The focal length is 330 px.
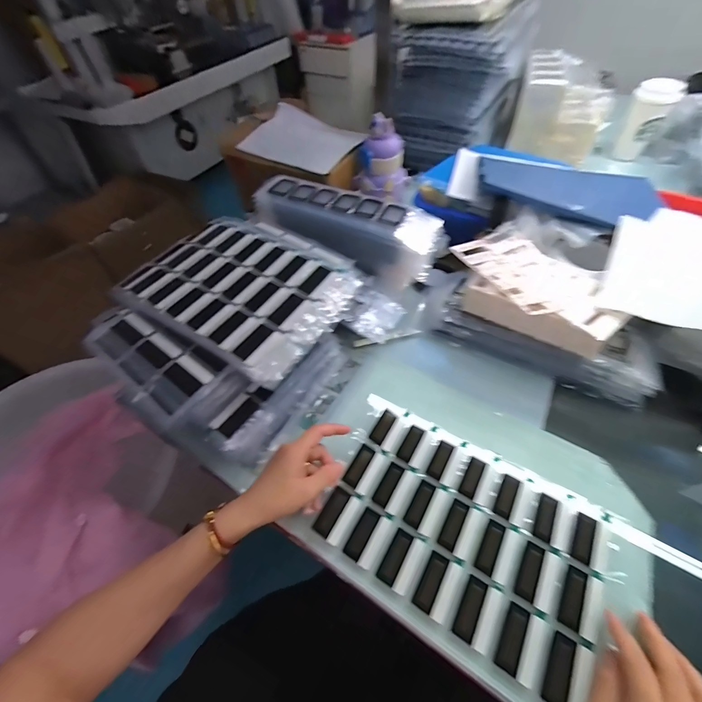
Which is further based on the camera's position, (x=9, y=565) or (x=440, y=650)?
(x=9, y=565)

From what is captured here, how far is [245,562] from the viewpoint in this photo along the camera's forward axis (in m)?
0.68

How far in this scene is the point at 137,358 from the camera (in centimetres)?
40.9

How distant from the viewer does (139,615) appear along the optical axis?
307 mm

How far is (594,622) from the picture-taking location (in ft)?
1.03

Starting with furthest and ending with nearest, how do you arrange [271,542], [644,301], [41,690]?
[271,542]
[644,301]
[41,690]

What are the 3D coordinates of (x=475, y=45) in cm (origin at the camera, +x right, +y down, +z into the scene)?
(26.0, -63.7, 69.1)

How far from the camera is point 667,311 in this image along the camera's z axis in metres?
0.41

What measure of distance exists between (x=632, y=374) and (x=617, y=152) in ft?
2.52

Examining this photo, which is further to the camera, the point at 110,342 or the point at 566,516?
the point at 110,342

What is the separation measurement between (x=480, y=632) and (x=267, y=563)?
0.50 metres

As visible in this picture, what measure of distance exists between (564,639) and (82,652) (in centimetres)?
43.1

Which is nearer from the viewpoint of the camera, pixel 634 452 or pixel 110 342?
pixel 110 342

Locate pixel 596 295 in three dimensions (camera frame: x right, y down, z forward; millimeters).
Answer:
(320, -72, 433)

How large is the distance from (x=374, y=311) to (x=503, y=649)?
1.337ft

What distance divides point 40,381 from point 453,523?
0.91m

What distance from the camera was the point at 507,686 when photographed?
295 mm

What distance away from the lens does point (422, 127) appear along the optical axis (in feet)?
2.65

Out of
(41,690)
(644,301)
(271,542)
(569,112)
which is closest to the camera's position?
(41,690)

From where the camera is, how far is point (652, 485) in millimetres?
1132

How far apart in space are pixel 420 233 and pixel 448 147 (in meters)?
0.44

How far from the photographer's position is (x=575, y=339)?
0.41 m

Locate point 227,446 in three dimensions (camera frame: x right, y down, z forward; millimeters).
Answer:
(-148, 115, 398)
